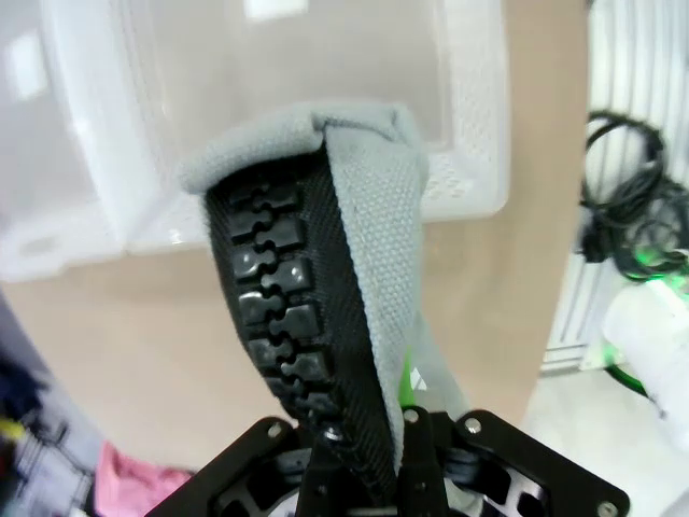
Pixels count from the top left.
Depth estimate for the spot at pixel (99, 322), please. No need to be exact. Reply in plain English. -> In this image, the depth of the spot at pixel (99, 322) is roughly 0.35 metres.
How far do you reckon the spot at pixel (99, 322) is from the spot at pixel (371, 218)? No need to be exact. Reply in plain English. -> The segment joining the spot at pixel (99, 322) and the spot at pixel (371, 218) has a length of 0.39 metres.
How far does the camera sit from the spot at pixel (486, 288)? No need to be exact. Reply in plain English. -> The estimated depth of the spot at pixel (486, 288) from the camera is 0.31 metres.
